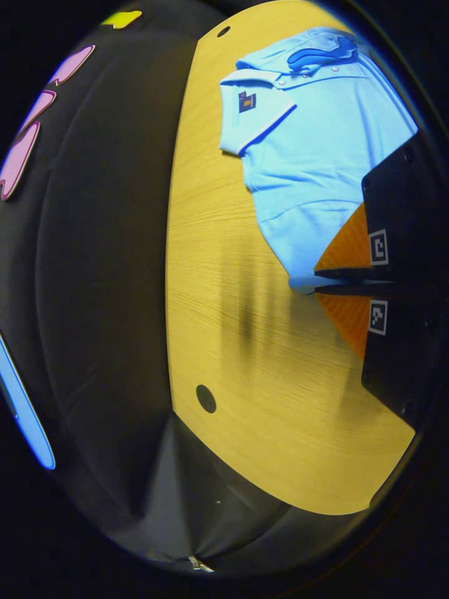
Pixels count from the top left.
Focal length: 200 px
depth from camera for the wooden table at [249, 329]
about 21.0 cm
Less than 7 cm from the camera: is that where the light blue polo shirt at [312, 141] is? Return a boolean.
false
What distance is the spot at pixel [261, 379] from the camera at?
about 20.4 cm
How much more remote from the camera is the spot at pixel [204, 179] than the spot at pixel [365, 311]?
about 16.2 cm
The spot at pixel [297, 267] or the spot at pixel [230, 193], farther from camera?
the spot at pixel [230, 193]
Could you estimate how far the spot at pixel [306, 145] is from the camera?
about 12.6 cm
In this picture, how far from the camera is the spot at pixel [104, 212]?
about 21.1 cm
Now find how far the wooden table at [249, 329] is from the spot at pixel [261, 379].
about 5.8 cm
